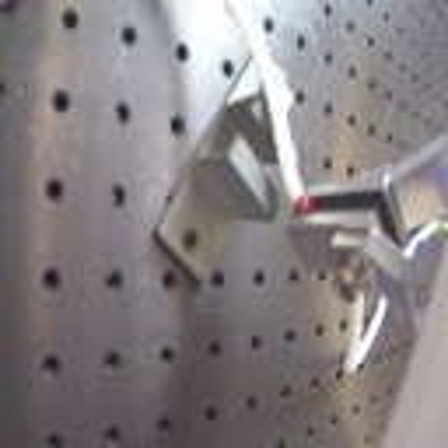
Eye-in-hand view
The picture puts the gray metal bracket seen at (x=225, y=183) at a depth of 6 in.
